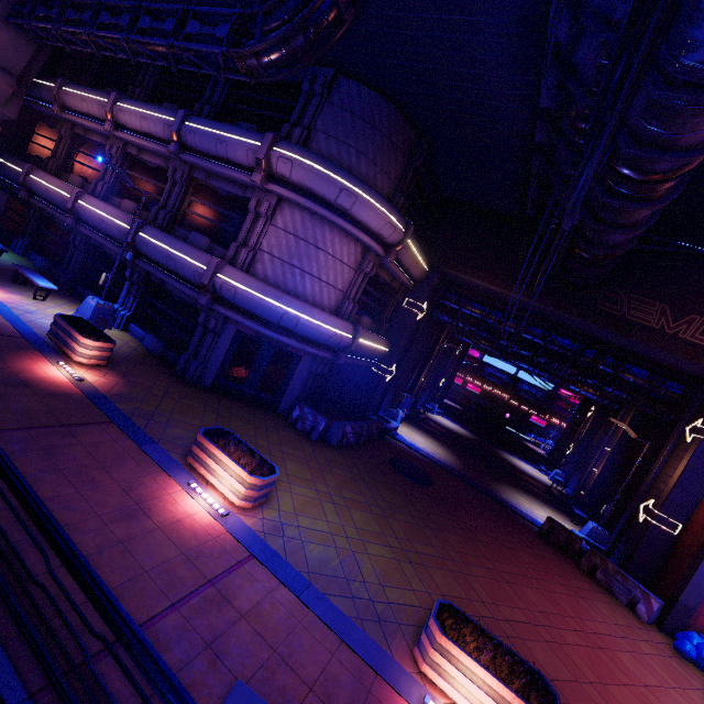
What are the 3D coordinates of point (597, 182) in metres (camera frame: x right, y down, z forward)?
(6.26, -4.33, 8.96)

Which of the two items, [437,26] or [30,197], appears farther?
[30,197]

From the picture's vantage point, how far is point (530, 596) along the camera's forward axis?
399 inches

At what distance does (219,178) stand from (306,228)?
4790mm

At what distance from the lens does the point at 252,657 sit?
16.4ft

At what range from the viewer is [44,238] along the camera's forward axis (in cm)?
1939

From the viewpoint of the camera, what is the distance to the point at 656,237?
13695mm

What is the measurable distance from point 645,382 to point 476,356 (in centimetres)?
3419

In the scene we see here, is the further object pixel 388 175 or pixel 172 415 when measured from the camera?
pixel 388 175

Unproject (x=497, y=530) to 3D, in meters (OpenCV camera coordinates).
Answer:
(5.67, 6.95, 13.69)

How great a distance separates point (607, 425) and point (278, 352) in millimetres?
27542

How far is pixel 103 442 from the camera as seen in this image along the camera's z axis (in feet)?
25.9

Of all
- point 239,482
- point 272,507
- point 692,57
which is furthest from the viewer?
point 272,507

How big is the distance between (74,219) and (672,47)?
21.1m

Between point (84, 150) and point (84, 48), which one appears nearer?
point (84, 48)

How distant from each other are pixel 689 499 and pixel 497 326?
1100 centimetres

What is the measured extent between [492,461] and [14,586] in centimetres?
2583

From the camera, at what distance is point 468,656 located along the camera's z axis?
573cm

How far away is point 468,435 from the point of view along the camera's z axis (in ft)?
105

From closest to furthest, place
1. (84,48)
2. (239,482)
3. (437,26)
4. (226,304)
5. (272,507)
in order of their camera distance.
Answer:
1. (239,482)
2. (272,507)
3. (437,26)
4. (226,304)
5. (84,48)

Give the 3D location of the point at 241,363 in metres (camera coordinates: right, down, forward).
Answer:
(-4.38, 0.46, 13.95)

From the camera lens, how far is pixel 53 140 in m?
20.0

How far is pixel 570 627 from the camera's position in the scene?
956 centimetres
